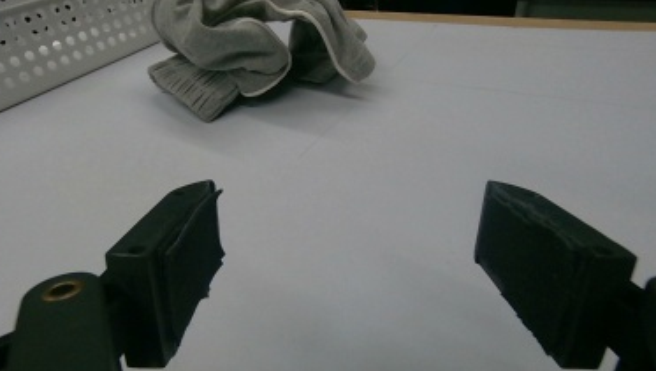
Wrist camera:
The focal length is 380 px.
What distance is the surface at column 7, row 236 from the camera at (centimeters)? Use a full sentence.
The surface at column 7, row 236 sits 22.0 cm from the camera.
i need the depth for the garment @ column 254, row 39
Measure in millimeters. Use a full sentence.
In this image, the depth of the garment @ column 254, row 39 is roughly 273 mm.
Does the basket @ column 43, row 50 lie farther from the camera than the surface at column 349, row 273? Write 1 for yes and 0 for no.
1
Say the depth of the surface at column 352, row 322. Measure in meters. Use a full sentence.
The z-distance from the camera to the surface at column 352, row 322 is 0.155 m.
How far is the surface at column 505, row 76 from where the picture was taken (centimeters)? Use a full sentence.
In this image, the depth of the surface at column 505, row 76 is roughly 31.6 cm.
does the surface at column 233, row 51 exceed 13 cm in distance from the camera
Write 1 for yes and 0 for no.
1
